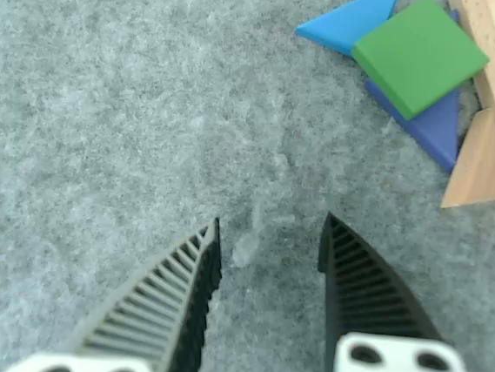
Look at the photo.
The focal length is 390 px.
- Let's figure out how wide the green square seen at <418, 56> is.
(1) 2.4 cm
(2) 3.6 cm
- (2) 3.6 cm
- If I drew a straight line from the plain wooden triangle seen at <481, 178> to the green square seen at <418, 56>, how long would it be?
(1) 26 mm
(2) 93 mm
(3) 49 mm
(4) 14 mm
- (3) 49 mm
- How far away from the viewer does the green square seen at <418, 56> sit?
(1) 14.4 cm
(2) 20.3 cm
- (1) 14.4 cm
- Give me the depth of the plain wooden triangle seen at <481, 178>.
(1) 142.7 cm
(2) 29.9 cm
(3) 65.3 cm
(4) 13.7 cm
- (4) 13.7 cm
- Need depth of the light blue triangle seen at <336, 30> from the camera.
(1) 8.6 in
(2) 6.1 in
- (2) 6.1 in
